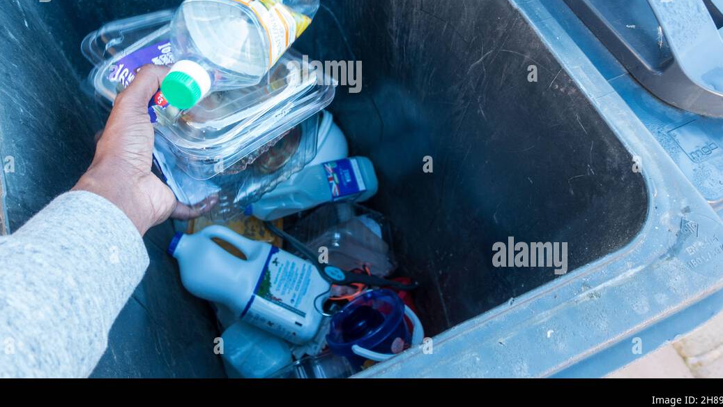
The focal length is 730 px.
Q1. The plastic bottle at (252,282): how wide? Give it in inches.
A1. 4.0 in.

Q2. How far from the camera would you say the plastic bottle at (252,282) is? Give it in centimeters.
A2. 95.2 cm.

